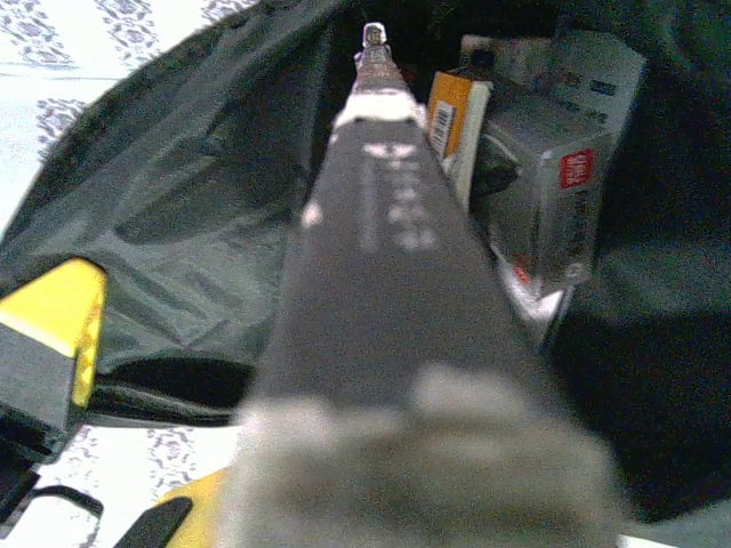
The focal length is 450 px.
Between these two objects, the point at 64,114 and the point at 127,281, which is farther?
the point at 64,114

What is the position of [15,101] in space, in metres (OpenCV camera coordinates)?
(-0.550, -0.280, 0.698)

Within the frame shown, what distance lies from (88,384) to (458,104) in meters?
0.23

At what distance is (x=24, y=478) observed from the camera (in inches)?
7.30

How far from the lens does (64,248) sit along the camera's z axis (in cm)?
19.2

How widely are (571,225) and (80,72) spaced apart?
821 millimetres

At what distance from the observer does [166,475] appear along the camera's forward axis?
671 millimetres

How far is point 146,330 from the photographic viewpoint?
0.21 metres

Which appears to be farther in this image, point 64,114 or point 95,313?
point 64,114

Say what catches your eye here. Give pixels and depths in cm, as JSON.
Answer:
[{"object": "red label", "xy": [578, 168], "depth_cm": 20.1}]

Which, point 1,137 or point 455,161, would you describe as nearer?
point 455,161

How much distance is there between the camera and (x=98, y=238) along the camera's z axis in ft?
0.64

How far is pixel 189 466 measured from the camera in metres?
0.68

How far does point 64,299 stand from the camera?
18.4 cm

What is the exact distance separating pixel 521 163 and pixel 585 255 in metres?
0.06

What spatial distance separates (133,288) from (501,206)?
184 millimetres

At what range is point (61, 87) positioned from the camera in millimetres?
715

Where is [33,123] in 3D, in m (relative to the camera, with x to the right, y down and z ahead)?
(-0.529, -0.247, 0.708)
